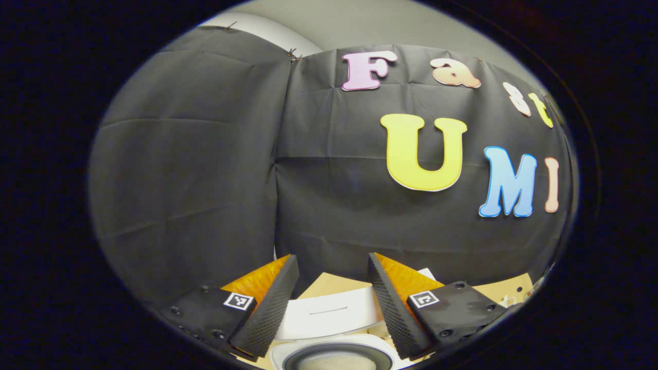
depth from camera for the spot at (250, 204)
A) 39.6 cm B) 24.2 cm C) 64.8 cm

C

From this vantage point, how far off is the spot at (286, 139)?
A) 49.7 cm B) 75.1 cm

B

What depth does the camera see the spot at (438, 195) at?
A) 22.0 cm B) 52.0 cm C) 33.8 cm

B

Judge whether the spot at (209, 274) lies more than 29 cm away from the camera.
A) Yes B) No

A

